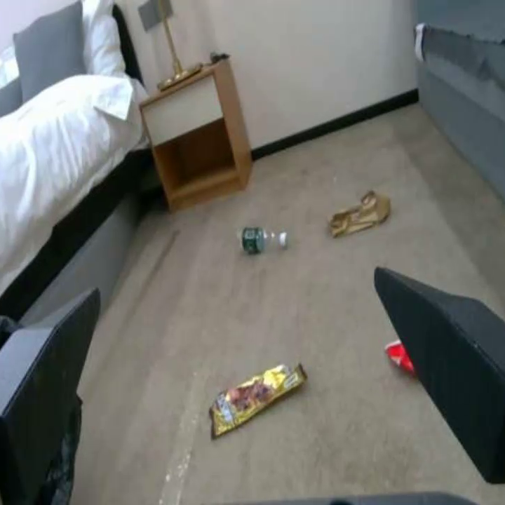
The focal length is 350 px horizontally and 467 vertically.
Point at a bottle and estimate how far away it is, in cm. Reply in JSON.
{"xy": [261, 240], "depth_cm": 113.9}
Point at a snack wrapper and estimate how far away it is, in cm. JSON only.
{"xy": [257, 398], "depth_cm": 70.0}
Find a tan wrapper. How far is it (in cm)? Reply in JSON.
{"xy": [360, 214], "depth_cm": 102.0}
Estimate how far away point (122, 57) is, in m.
1.78
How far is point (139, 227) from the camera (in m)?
1.82
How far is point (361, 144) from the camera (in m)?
1.51
